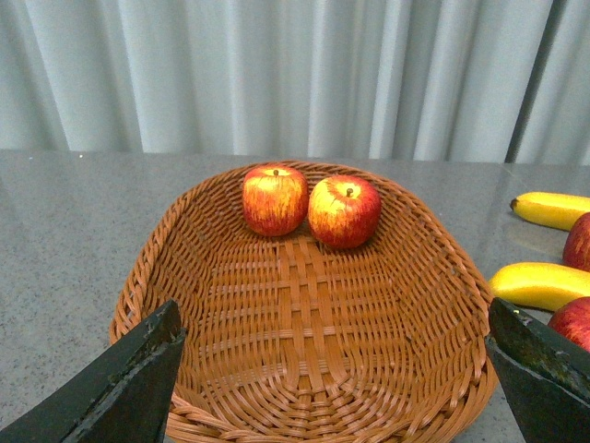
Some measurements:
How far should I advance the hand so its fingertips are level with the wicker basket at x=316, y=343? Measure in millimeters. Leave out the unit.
114
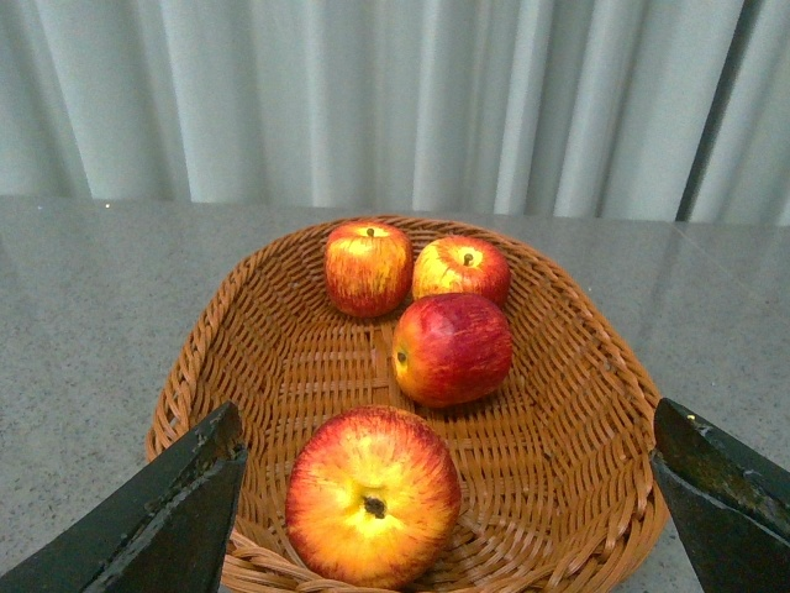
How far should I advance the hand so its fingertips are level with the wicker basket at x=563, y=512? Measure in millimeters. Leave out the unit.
76
